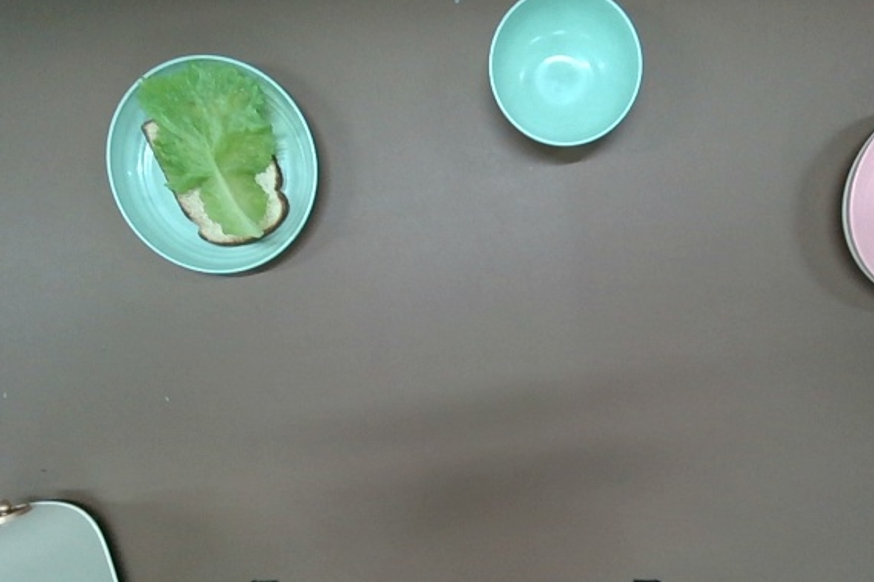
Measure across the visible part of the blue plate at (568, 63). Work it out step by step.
True size: about 13.4 cm
Opposite edges: (489, 70), (641, 70)
Size in pixels = 641 - 489 = 152 px
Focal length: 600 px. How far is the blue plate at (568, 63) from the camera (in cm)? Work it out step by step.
Depth = focal length * true size / size in pixels = 600 * 13.4 / 152 = 52.9 cm
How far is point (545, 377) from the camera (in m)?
0.62
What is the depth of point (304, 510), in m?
0.64
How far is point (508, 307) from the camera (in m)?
0.60
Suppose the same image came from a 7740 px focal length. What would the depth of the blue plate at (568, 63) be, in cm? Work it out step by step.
Depth = focal length * true size / size in pixels = 7740 * 13.4 / 152 = 682.3 cm
